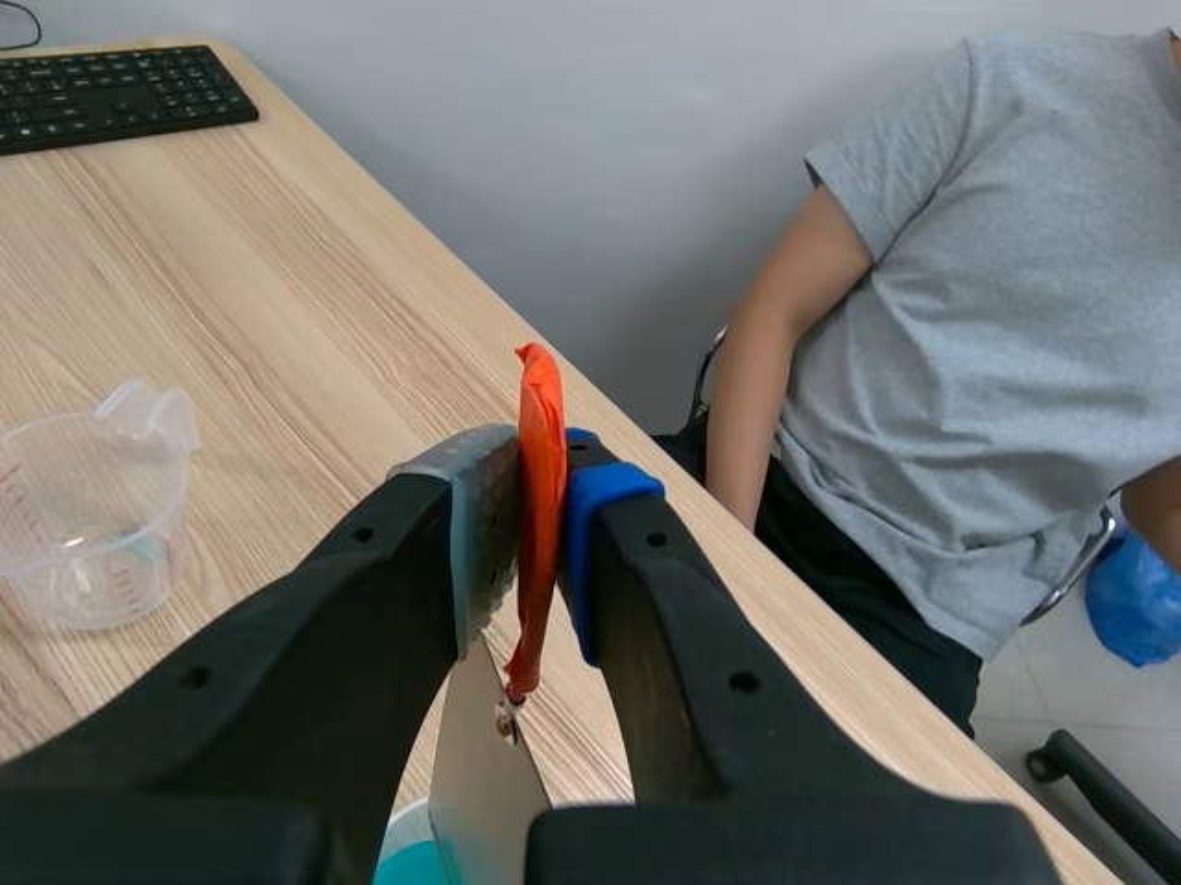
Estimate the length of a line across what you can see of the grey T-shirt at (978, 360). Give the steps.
Actual span ≈ 60.9 cm
Edge pixels: (978, 39), (978, 653)
Span in the image = 653 - 39 = 614 px
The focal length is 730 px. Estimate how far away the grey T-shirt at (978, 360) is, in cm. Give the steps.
Depth = focal length * actual span / span in the image = 730 * 60.9 / 614 = 72.4 cm
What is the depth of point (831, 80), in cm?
80.7
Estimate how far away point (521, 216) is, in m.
0.945
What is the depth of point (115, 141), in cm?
62.4
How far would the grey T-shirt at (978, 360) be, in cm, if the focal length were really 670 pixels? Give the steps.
Depth = focal length * actual span / span in the image = 670 * 60.9 / 614 = 66.5 cm
